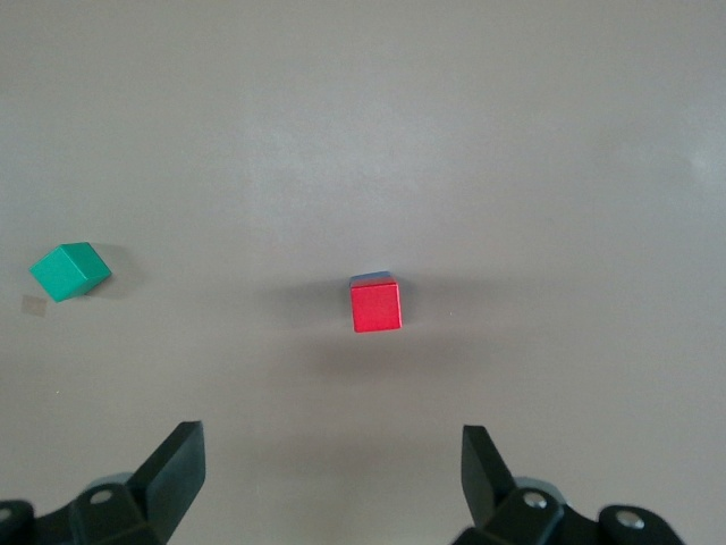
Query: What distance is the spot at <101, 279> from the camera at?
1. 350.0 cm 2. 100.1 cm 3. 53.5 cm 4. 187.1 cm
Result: 3
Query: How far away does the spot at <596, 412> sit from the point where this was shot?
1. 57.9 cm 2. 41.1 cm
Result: 1
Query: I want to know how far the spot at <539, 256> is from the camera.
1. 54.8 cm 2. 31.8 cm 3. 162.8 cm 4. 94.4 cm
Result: 1
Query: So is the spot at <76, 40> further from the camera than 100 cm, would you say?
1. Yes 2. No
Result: 2
